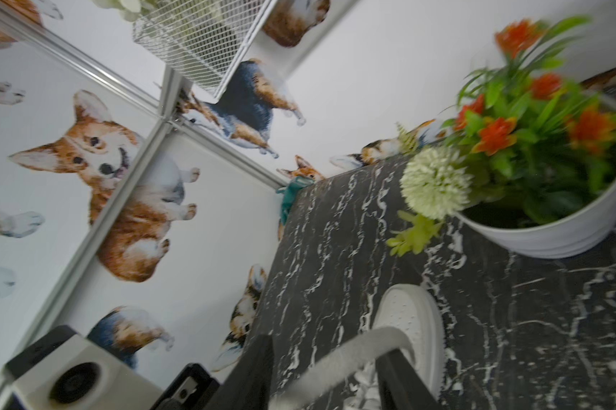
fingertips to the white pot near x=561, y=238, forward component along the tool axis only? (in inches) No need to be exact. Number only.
4
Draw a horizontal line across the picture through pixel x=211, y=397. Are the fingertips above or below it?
above
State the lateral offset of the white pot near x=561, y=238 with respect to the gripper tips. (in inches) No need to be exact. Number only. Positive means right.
7
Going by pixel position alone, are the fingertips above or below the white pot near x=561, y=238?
below
